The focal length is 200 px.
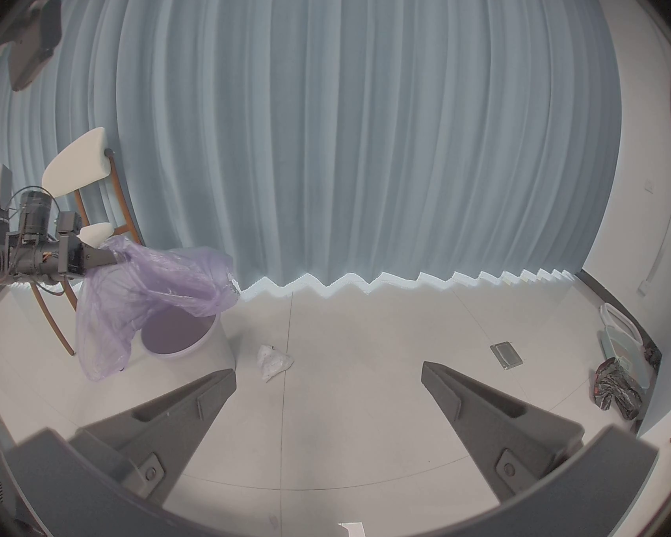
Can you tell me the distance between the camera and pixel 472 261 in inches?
35.99

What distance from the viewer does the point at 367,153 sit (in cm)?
64.8

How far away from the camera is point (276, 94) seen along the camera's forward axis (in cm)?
49.9

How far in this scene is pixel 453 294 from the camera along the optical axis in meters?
0.896

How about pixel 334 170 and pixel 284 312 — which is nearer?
pixel 334 170

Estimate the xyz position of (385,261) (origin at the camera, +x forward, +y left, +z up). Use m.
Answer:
(0.921, -0.228, 0.032)

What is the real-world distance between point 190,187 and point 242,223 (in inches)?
9.83

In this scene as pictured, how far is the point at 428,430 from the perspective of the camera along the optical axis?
1.379 ft

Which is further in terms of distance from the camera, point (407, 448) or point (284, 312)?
point (284, 312)

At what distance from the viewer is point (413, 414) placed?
0.462m

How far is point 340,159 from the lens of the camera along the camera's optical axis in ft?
2.062

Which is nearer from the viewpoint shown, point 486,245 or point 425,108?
point 425,108

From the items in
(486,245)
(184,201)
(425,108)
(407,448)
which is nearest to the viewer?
(407,448)

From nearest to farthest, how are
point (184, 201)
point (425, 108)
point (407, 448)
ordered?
point (407, 448) → point (425, 108) → point (184, 201)

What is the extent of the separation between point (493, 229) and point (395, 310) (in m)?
0.628

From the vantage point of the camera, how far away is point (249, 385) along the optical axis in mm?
521

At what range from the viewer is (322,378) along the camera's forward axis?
563 mm

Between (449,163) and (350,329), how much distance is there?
0.735 metres

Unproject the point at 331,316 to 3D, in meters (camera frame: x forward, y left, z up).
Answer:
(0.781, 0.014, -0.187)

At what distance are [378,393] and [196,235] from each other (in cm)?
88.1

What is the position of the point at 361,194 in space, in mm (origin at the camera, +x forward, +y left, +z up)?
(723, -98, 272)

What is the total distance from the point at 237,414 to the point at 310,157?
0.833 meters

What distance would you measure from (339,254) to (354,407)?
571mm
